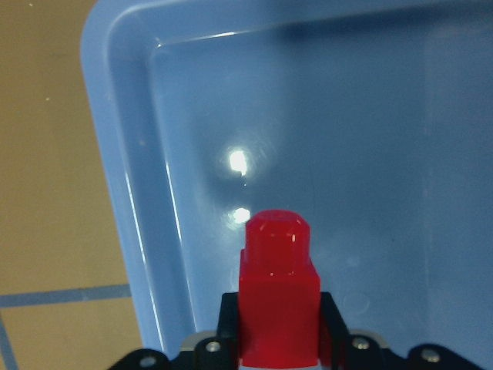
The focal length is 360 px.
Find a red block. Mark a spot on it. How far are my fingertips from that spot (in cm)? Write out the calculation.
Where the fingertips would meet: at (276, 314), depth: about 16.0 cm
Red block: at (280, 280), depth: about 14.0 cm
Forward = object depth - fingertip depth = 14.0 - 16.0 = -2.0 cm
Right of the fingertips: about 0.0 cm
Down from the fingertips: about -2.0 cm
Straight-line distance = sqrt(forward^2 + right^2 + down^2) = sqrt((-2.0)^2 + 0.0^2 + (-2.0)^2) = 2.8 cm
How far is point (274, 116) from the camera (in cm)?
20.4
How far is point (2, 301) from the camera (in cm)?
24.4
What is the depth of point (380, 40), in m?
0.192
